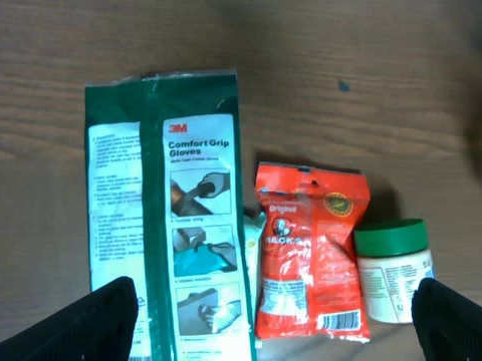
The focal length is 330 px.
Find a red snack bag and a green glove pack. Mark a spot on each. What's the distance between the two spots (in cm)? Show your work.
Red snack bag: pixel (313, 200), depth ~ 30.1 cm
Green glove pack: pixel (162, 118), depth ~ 28.2 cm
Difference across the image ~ 15.1 cm
Depth difference = 30.1 - 28.2 = 1.9 cm
Distance = sqrt(difference across the image**2 + depth difference**2) = sqrt(15.1**2 + 1.9**2) = 15.2 cm
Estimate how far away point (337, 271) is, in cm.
30.1
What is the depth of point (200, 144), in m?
0.28
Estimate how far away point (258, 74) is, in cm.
33.3
